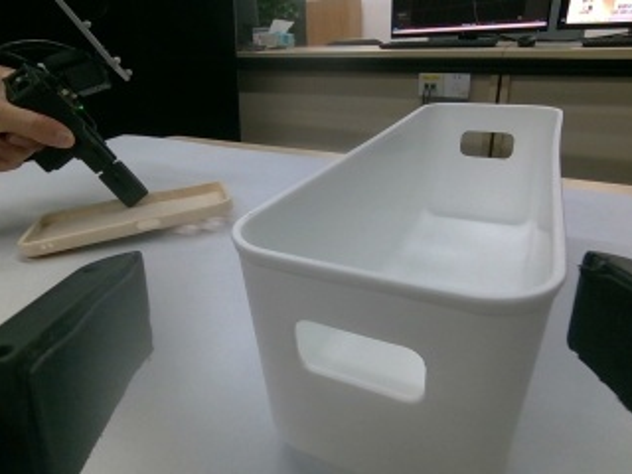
point 166,289 range from camera (cm)	29.1
point 439,281 z-depth (cm)	28.9
closest between point 625,97 and point 362,344	point 362,344
point 222,228 distance from lens (cm)	37.5
point 93,411 ↔ point 625,97 distance (cm)	158.6
greater camera distance (point 93,411, point 465,66)	point 465,66
distance from point 222,228 to point 166,289 (cm)	9.6
